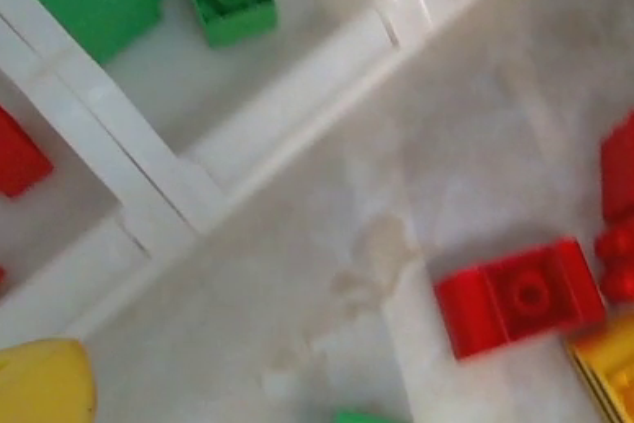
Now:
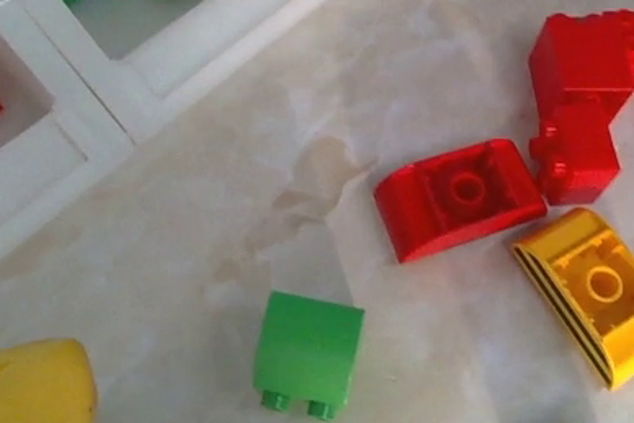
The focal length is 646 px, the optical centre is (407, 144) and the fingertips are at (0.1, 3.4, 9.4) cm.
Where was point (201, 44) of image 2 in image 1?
[266, 130]
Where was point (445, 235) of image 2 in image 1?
[506, 343]
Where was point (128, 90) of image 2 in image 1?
[194, 186]
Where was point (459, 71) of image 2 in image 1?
[523, 145]
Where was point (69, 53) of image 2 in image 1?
[137, 156]
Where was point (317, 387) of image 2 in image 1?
out of view
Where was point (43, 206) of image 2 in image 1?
[107, 307]
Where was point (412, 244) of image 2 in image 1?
[472, 345]
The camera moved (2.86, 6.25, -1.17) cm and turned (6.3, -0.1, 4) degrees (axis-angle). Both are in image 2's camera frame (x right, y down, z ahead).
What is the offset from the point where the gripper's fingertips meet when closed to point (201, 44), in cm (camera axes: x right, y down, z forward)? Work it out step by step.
In image 1: (266, 130)
Lens distortion: small
Corrected for the turn = (266, 130) rotated by (-6.3, 0.1, -4) degrees = (268, 211)
Disparity in y = 211 − 44 = 167 px
Pixels from centre = 211 − 144 = 67 px
Depth = (focal length × move down − pixels from centre × move ahead) / disparity = (646 × 6.25 − 67 × (-1.17)) / 167 = (4037.5 − (-78.39)) / 167 = 4115.89 / 167 = 24.6 cm
Right of the camera = (x − centre x) × depth / focal length = (201 − 407) × 24.6 / 646 = -7.8 cm
Down from the camera = (y − centre y) × depth / focal length = (44 − 144) × 24.6 / 646 = -3.8 cm
Offset = (right, down, depth) − fingertips = (-7.8, -3.8, 24.6) − (0.1, 3.4, 9.4) = (-7.9, -7.2, 15.2) cm
Between the fingers? no
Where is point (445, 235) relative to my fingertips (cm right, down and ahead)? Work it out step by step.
In image 1: (506, 343)
Lens distortion: small
Corrected for the turn = (506, 343) rotated by (-6.3, 0.1, -4) degrees = (528, 416)
Disparity in y = 416 − 235 = 181 px
Pixels from centre = 416 − 144 = 272 px
Depth = (focal length × move down − pixels from centre × move ahead) / disparity = (646 × 6.25 − 272 × (-1.17)) / 181 = (4037.5 − (-318.24)) / 181 = 4355.74 / 181 = 24.1 cm
Right of the camera = (x − centre x) × depth / focal length = (445 − 407) × 24.1 / 646 = 1.4 cm
Down from the camera = (y − centre y) × depth / focal length = (235 − 144) × 24.1 / 646 = 3.4 cm
Offset = (right, down, depth) − fingertips = (1.4, 3.4, 24.1) − (0.1, 3.4, 9.4) = (1.3, 0.0, 14.7) cm
Between the fingers? no
